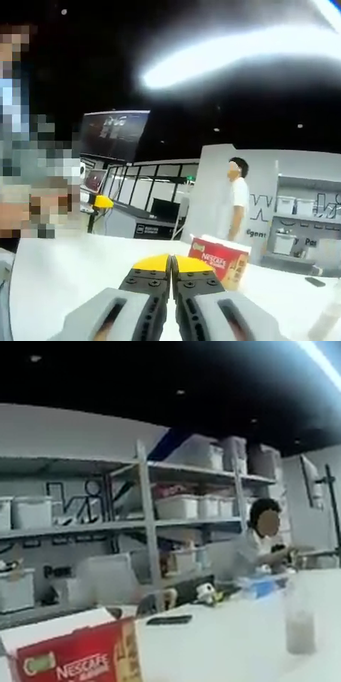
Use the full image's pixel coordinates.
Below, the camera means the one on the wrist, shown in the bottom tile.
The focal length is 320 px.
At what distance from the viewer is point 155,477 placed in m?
3.490

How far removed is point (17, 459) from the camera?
211.9 centimetres

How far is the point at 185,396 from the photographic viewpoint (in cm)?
346.3

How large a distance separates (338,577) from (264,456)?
147.47 inches

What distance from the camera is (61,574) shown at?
2718 mm

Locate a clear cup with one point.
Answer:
(296,632)

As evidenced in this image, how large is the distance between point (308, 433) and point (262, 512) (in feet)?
12.419

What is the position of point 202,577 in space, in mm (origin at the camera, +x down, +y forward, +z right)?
(618, 2924, 297)

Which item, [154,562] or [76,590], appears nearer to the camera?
[76,590]

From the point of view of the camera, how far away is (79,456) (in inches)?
95.67

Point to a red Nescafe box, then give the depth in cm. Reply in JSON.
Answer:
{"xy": [70, 674], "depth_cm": 44.2}

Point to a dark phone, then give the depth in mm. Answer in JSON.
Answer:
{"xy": [165, 620], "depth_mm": 1122}

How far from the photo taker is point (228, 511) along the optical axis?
3.742m

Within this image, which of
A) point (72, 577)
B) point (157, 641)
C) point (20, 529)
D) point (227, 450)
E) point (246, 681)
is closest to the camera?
point (246, 681)

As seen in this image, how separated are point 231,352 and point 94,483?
6.210 ft

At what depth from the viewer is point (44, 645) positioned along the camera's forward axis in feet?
1.370

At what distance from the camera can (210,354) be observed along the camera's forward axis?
2.711m

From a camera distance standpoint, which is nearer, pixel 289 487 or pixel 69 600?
pixel 69 600

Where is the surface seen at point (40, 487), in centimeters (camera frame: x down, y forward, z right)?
(-24.2, 271.8, -118.7)

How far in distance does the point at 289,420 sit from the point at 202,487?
1826mm
